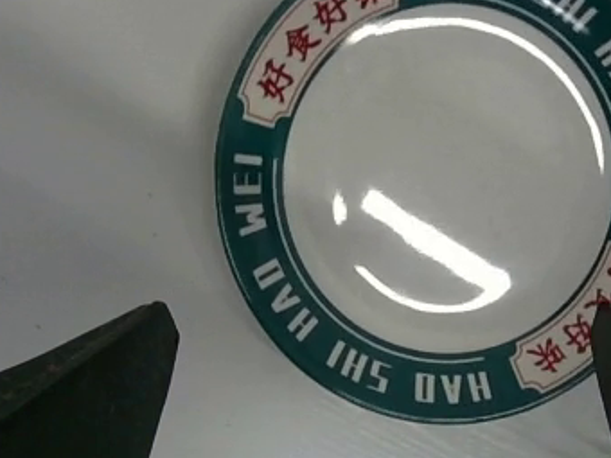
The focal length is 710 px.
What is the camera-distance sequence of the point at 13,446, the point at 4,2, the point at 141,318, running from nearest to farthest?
the point at 13,446
the point at 141,318
the point at 4,2

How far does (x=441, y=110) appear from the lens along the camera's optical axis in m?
0.261

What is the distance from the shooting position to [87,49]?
248 mm

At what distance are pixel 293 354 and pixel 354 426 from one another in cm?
4.1

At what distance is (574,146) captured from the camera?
0.267 meters

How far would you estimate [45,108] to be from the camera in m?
0.248

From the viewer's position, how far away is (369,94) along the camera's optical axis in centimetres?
25.8

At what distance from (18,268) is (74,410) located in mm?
153

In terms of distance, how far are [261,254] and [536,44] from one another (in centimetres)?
13.1

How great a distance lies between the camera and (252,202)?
0.252 metres

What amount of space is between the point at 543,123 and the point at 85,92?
6.54 inches

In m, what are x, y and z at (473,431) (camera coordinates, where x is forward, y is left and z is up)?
(0.273, -0.067, -0.081)

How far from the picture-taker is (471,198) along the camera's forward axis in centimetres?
26.4

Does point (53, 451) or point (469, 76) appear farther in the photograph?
point (469, 76)

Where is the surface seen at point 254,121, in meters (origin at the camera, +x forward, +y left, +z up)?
(0.249, 0.017, 0.037)

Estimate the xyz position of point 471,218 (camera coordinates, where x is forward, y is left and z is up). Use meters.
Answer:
(0.265, -0.064, 0.004)

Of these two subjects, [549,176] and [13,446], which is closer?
[13,446]

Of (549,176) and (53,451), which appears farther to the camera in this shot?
(549,176)

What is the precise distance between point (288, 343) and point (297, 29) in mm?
110

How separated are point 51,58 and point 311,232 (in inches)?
4.10

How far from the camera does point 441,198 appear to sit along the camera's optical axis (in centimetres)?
26.3

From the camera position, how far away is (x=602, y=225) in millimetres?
270

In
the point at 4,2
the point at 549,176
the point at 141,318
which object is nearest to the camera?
the point at 141,318
